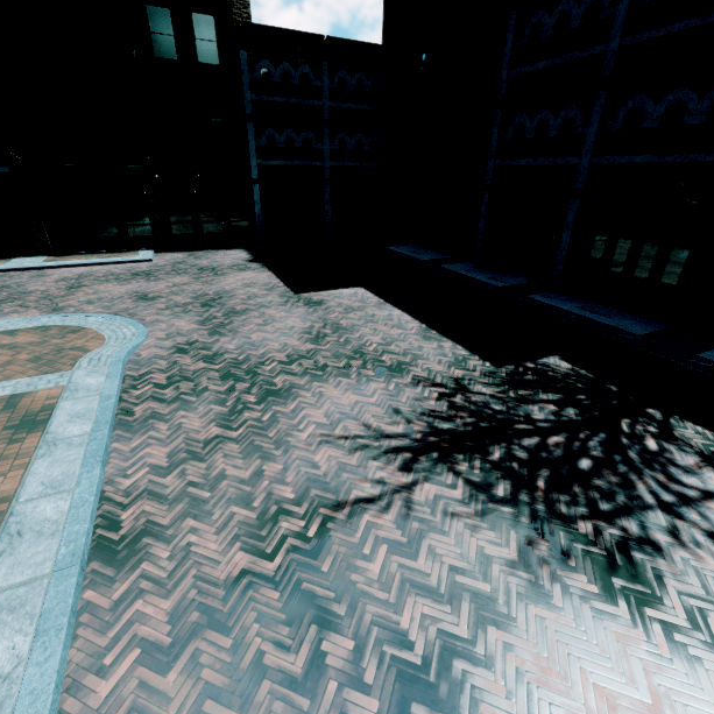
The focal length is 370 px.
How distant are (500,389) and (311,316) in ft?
19.2

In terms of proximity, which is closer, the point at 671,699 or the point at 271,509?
the point at 671,699

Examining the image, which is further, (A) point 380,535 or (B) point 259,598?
(A) point 380,535

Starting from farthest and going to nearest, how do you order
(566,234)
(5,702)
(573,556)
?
(566,234) > (573,556) > (5,702)

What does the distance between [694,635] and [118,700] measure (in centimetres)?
511

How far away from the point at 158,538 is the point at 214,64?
2102 centimetres

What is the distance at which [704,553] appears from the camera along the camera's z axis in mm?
4271

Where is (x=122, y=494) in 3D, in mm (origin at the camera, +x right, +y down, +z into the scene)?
(-3083, 1806, 4937)

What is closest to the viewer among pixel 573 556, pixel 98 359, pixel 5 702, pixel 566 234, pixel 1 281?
pixel 5 702

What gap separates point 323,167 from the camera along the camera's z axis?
67.6ft

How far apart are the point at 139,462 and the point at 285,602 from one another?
314 cm

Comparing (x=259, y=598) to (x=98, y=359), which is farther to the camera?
(x=98, y=359)

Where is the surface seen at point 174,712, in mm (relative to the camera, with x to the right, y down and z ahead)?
(-1443, 2800, 2983)

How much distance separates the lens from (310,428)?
246 inches

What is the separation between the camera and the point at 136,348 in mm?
8887

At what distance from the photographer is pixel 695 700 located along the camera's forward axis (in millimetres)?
3091

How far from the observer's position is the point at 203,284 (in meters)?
13.9

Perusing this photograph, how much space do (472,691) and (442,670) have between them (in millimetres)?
264

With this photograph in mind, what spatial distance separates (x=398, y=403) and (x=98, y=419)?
508cm

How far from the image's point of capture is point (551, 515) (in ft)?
15.5

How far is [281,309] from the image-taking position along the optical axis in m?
11.6

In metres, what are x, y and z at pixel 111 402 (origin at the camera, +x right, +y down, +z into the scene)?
(-4.33, 0.80, 6.58)

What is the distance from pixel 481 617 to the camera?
3.64 metres
